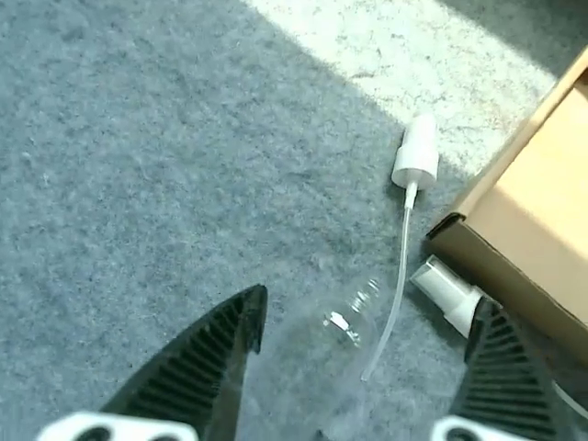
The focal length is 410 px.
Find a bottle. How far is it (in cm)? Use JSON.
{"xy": [309, 363], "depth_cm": 20.1}
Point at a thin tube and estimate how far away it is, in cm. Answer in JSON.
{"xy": [401, 282], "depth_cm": 21.3}
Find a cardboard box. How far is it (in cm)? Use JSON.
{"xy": [513, 233], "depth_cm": 22.1}
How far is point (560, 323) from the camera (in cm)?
18.6
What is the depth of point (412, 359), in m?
0.20
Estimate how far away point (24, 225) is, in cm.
21.9
